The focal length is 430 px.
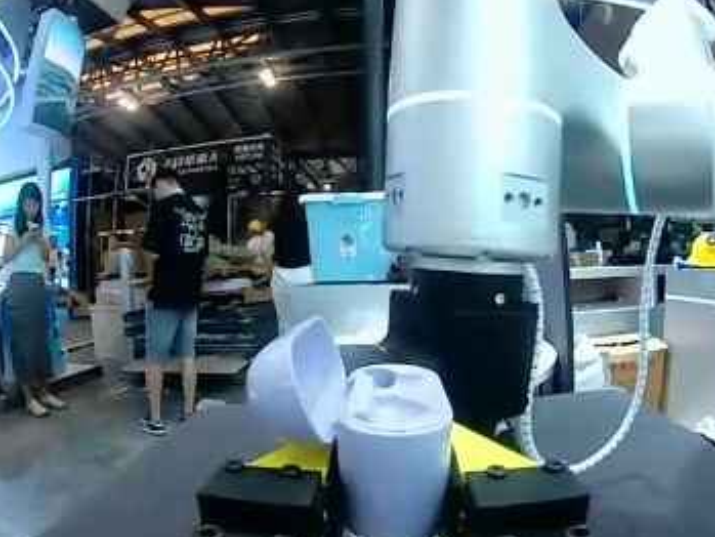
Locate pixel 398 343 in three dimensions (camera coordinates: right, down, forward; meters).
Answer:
(0.021, 0.038, 0.218)

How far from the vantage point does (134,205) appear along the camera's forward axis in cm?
612.5

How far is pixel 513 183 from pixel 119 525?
1.338 ft

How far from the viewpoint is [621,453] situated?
15.09 inches

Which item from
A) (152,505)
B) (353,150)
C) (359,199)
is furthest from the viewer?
(353,150)

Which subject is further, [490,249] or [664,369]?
[664,369]

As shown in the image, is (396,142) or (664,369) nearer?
(396,142)

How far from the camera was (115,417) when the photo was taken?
2327 millimetres

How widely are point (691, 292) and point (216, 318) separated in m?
3.019

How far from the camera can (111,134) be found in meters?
5.969

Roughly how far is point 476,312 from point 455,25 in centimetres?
14.1

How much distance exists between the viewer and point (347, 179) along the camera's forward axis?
5.920m

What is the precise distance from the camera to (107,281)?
3.722 meters

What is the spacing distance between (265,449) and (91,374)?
3.479 metres

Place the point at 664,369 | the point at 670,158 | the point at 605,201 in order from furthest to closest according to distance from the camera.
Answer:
the point at 664,369, the point at 605,201, the point at 670,158

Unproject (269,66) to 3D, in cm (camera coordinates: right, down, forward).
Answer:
(-125.5, -276.3, 541.1)

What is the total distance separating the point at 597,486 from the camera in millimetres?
329

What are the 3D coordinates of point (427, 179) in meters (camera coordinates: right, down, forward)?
(0.032, -0.041, 0.194)

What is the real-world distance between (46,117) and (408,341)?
3670mm

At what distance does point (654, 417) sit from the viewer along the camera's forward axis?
46.1 centimetres

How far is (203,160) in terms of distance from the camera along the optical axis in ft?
19.445

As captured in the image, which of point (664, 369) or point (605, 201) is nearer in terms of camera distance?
point (605, 201)

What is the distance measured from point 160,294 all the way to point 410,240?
7.664ft
